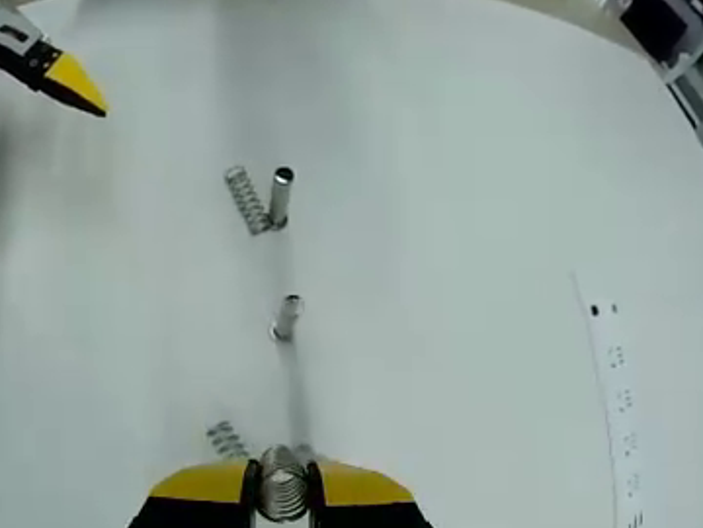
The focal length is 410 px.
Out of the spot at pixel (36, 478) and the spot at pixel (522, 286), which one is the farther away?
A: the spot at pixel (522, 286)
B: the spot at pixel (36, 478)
A
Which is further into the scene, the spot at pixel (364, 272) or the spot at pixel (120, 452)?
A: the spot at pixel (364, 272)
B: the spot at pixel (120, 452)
A
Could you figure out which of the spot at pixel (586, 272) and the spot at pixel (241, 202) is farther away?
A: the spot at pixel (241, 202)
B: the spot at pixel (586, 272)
B
